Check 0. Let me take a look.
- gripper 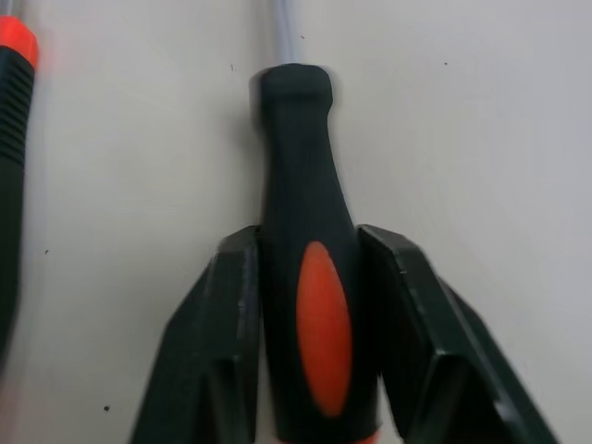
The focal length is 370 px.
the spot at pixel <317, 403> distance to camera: 71 millimeters
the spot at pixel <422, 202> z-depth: 105 millimeters
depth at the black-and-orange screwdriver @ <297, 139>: 90 millimeters
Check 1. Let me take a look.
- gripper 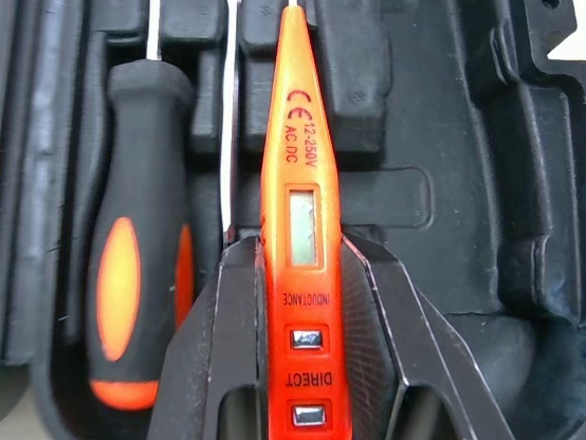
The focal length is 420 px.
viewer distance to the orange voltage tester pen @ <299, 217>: 93 millimeters
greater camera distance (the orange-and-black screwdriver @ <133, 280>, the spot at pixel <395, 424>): the orange-and-black screwdriver @ <133, 280>
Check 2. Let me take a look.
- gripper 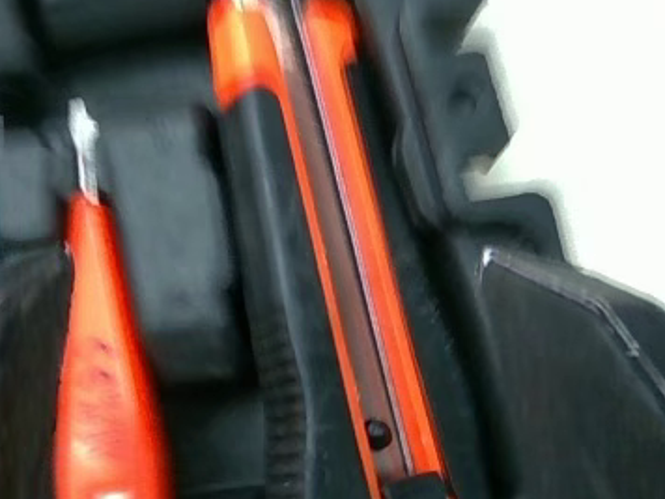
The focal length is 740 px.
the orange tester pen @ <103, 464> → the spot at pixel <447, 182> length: 72 millimeters
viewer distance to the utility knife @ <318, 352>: 111 millimeters
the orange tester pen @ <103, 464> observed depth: 117 millimeters
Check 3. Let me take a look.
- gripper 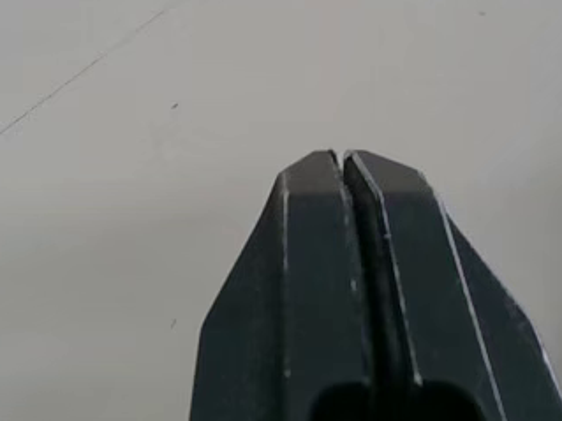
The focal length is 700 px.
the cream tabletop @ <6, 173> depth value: 197 millimeters
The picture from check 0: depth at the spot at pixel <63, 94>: 111 millimeters
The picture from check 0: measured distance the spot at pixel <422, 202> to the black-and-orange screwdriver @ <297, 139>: 42 millimeters
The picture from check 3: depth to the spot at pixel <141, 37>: 229 millimeters
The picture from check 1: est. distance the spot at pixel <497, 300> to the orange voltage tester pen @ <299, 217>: 71 millimeters
